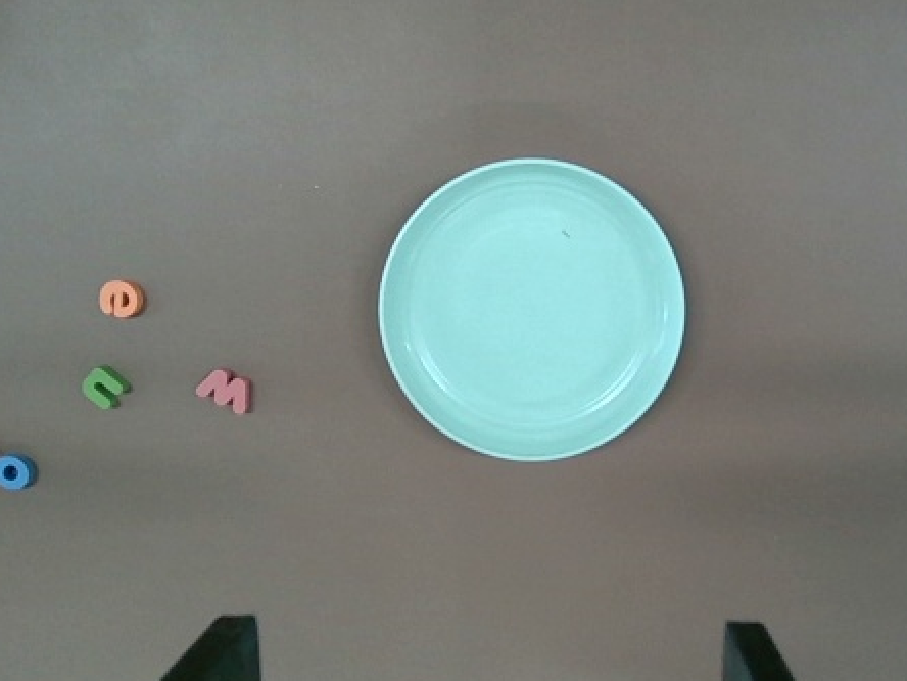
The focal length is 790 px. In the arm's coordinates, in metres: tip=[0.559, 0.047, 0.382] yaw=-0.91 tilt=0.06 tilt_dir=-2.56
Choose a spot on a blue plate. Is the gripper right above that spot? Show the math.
Blue plate: pixel (534, 301)
Spot straight below the gripper: (531, 342)
Offset right in the image ≈ 0.001 m
Offset up in the image ≈ 0.028 m
Image right, in the arm's axes = (cos(yaw), sin(yaw)) = (cos(-0.91), sin(-0.91)) = (0.614, -0.790)
Image up, in the arm's axes = (-sin(yaw), cos(yaw)) = (0.790, 0.614)
Move = offset right × image right + offset up × image up = 0.001 × (0.614, -0.790) + 0.028 × (0.790, 0.614) = (0.023, 0.016) m
Target = tip + move = (0.559, 0.047) + (0.023, 0.016) = (0.582, 0.063) m
Length of the move = √(0.023² + 0.016²) = 0.028 m
Lined up (within 0.02 m)? 0.028 ≥ 0.02, so no
